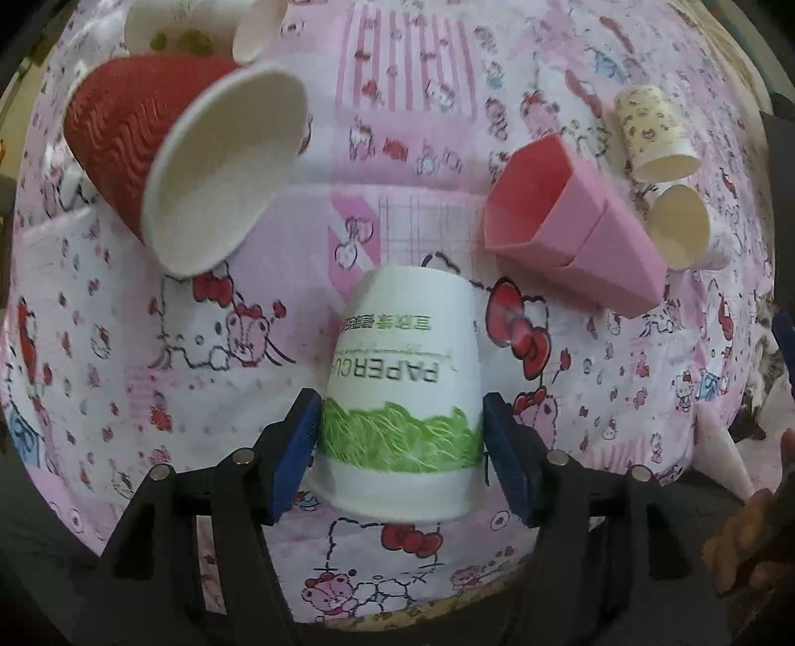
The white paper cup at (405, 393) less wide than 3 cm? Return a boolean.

False

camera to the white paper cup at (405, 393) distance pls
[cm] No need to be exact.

About 9 cm

